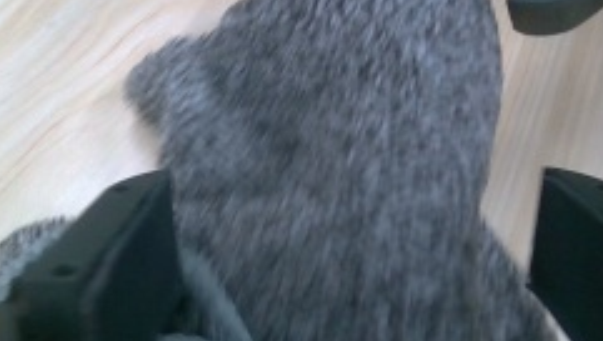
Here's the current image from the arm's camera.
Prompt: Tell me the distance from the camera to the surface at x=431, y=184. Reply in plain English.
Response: The camera is 7.9 centimeters from the surface at x=431, y=184.

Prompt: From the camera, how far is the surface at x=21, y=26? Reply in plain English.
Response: Roughly 15.6 centimeters.

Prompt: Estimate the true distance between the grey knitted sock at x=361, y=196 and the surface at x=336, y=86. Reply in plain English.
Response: roughly 2.0 centimeters

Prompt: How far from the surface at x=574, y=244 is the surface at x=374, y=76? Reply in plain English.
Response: Roughly 3.9 centimeters in a straight line.

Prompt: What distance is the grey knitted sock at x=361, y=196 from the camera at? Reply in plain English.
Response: Roughly 7.9 centimeters from the viewpoint.

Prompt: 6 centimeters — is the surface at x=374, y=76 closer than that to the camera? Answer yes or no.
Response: No

